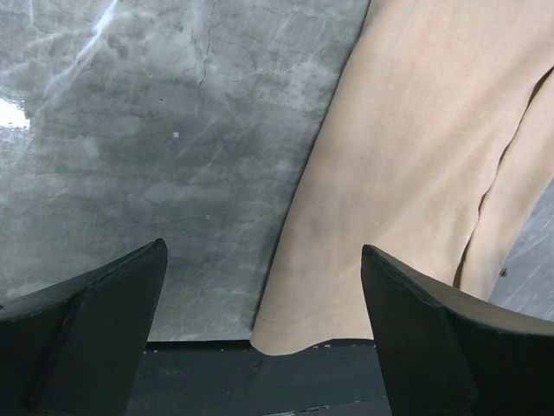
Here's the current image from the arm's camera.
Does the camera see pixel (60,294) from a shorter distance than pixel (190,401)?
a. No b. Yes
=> b. Yes
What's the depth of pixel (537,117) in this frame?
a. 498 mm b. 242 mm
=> b. 242 mm
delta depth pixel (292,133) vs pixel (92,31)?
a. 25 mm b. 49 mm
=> b. 49 mm
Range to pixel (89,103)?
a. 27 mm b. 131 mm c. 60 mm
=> b. 131 mm
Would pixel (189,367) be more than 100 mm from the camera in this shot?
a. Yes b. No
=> a. Yes
